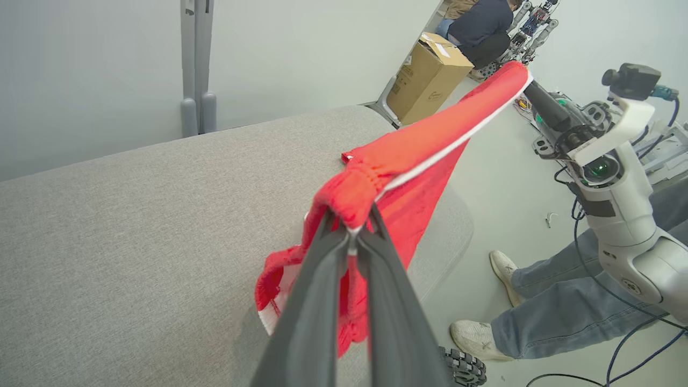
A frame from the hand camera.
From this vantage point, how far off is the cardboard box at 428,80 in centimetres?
About 119.3 centimetres.
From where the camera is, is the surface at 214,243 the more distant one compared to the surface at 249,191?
No
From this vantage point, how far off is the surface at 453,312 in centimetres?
87.3 centimetres.
